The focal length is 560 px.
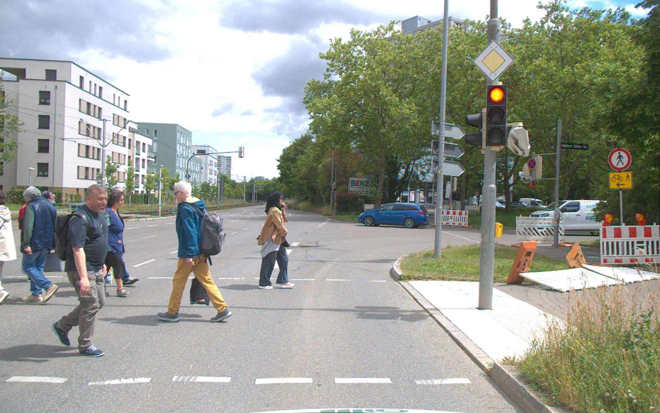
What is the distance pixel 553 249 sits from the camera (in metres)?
18.7

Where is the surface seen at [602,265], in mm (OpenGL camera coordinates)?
(6599, -1468, -13724)

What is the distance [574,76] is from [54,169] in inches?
2471

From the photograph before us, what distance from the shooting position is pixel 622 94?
51.9 feet

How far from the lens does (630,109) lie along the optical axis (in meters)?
15.8

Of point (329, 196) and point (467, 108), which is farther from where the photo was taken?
point (329, 196)

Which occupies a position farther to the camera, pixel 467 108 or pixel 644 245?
pixel 467 108

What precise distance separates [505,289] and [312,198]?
225 feet

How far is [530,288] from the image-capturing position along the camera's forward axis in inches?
400

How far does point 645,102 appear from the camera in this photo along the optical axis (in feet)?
51.4

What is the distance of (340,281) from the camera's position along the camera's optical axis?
426 inches

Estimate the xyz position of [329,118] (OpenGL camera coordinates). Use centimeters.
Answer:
(-48, 600, -4125)

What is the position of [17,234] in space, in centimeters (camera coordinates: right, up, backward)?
(-442, -42, -771)

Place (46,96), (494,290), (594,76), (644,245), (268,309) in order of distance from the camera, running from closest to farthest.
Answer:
(268,309), (494,290), (644,245), (594,76), (46,96)

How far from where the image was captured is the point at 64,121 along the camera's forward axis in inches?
2758

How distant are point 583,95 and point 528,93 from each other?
4124mm

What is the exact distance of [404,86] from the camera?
157 ft

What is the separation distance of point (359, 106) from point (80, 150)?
152 ft

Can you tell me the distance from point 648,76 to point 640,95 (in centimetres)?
89

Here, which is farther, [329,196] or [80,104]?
[80,104]

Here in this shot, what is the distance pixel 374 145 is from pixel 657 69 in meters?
37.9

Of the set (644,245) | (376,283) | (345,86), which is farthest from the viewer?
(345,86)

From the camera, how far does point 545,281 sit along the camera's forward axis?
1031cm
